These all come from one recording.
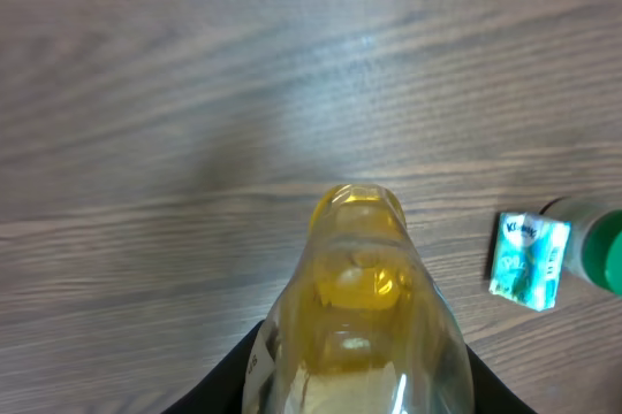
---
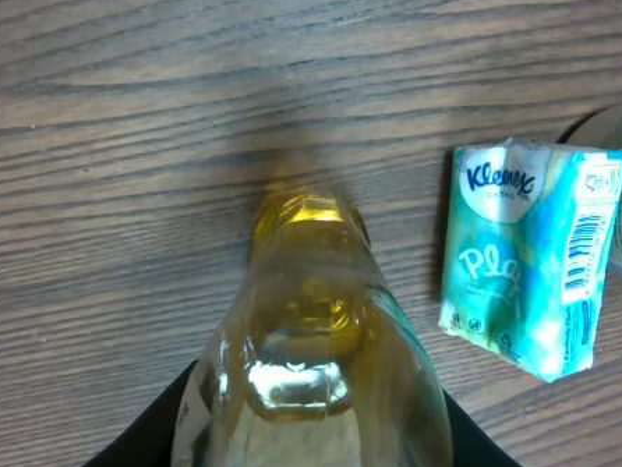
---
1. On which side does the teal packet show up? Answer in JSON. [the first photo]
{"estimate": "right"}
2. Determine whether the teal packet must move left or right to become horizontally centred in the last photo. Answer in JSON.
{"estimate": "left"}
